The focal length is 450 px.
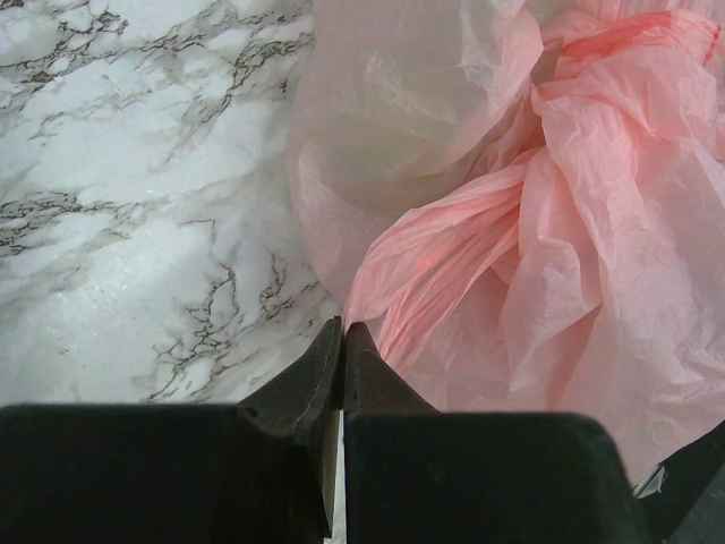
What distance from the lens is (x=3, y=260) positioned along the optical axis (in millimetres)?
199

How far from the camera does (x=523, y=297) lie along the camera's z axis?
164 mm

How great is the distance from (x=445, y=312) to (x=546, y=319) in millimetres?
36

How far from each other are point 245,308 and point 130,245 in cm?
6.4

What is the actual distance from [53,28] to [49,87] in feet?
0.090

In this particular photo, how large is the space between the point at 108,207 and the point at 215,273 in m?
0.059

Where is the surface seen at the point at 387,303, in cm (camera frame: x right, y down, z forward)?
(0.8, 0.9, 15.5)

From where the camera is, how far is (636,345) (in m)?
0.157

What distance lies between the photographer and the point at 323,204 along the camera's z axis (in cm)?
22.2

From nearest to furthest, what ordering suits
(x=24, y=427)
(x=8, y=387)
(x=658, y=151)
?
1. (x=24, y=427)
2. (x=658, y=151)
3. (x=8, y=387)

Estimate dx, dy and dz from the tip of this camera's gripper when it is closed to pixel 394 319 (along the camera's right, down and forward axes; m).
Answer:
(0.017, -0.004, 0.009)

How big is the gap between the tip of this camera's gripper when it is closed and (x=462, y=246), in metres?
0.056

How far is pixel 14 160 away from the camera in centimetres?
20.0

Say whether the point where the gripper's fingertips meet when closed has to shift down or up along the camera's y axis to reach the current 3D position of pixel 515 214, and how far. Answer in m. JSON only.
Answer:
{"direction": "up", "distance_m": 0.043}

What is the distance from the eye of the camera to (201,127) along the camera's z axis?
8.94 inches

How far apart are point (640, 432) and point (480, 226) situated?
0.100m

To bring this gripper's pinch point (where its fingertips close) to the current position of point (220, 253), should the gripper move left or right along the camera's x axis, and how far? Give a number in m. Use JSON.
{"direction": "left", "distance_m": 0.070}

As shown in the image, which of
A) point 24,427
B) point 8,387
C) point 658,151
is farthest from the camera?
point 8,387

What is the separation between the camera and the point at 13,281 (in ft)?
0.659

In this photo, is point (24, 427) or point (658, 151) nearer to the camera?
point (24, 427)

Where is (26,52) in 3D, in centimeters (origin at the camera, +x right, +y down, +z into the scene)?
(-15.5, -10.2, 20.1)

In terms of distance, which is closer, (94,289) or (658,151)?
(658,151)

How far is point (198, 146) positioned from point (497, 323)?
17.0cm

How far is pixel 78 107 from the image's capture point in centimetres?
20.8

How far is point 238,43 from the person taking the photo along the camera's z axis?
0.763ft

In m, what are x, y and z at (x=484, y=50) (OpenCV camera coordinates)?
(0.044, -0.085, 0.165)

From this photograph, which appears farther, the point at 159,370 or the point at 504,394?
the point at 159,370
